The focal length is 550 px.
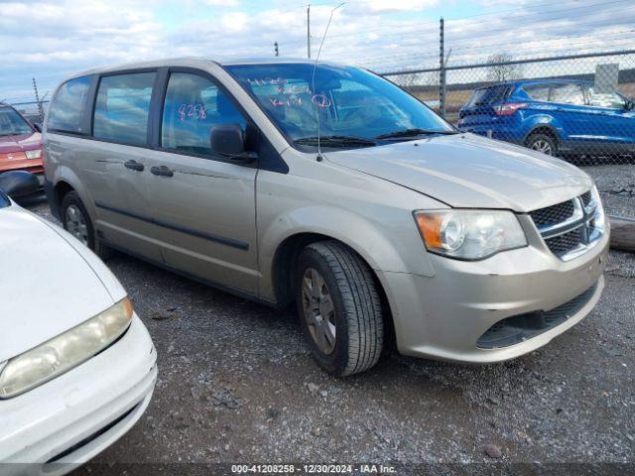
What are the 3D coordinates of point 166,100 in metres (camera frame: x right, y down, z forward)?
(-1.01, -0.91, 3.68)

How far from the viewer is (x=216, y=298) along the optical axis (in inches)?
161

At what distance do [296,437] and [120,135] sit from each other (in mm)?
2694

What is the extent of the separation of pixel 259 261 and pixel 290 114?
33.7 inches

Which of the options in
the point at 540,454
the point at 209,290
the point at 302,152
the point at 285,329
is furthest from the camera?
the point at 209,290

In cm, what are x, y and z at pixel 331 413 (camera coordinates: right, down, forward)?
(7, 84, 265)

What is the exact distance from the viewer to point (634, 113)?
9258mm

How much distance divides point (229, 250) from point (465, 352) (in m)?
1.51

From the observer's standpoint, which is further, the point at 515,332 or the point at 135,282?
the point at 135,282

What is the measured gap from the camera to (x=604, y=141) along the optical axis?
9.19 m

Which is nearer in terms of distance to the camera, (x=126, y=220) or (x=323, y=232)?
(x=323, y=232)

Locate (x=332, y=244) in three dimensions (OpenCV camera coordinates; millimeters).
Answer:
(77, 32, 2758)

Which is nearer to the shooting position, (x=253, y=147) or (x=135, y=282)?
(x=253, y=147)

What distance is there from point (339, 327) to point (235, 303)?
1.47m

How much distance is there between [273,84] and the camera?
3334mm

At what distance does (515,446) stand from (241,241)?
1.75m

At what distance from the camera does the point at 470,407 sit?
266 centimetres

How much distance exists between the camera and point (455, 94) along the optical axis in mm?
10398

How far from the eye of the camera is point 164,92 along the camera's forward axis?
3695 mm

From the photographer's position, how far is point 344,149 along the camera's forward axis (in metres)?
3.01

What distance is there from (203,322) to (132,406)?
164 cm

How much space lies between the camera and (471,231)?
2369 mm

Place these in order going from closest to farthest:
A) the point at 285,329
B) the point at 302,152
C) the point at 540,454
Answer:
1. the point at 540,454
2. the point at 302,152
3. the point at 285,329
